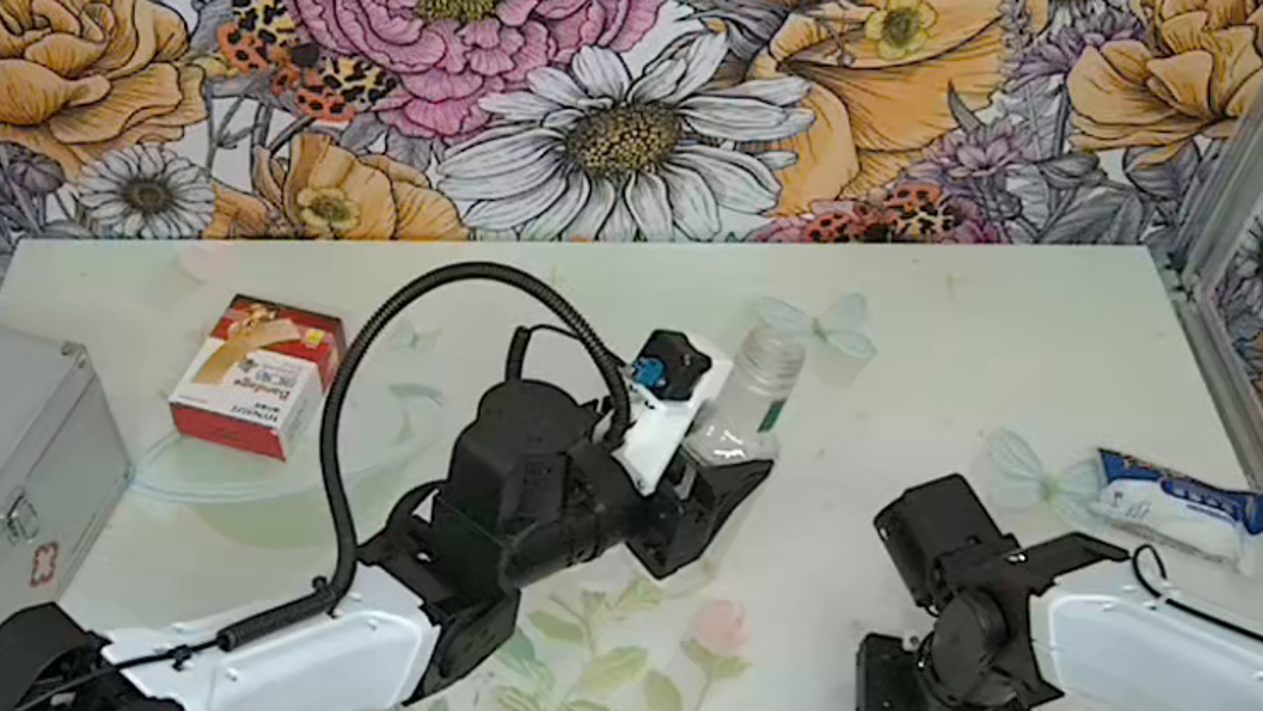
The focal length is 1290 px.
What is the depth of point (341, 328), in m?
1.147
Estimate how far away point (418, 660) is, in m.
0.638
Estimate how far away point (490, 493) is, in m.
0.663
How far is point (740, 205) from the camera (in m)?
1.237
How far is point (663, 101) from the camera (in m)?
1.143
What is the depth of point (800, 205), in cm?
124.4
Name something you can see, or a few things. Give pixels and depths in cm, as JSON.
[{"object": "blue white bandage packet", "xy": [1233, 524], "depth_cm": 101.6}]
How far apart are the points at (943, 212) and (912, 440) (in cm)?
26.3
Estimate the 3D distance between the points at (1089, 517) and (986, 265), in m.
0.307
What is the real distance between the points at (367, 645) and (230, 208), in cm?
72.9
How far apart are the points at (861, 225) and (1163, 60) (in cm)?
29.5
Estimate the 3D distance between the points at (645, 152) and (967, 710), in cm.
59.5
